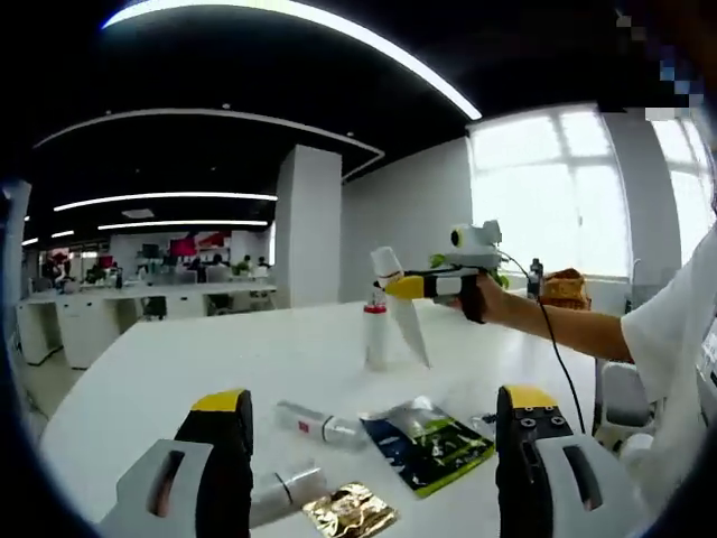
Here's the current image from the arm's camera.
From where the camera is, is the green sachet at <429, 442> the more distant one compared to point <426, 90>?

nope

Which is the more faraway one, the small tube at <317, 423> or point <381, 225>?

point <381, 225>

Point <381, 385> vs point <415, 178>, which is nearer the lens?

point <381, 385>

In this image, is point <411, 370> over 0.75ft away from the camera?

yep

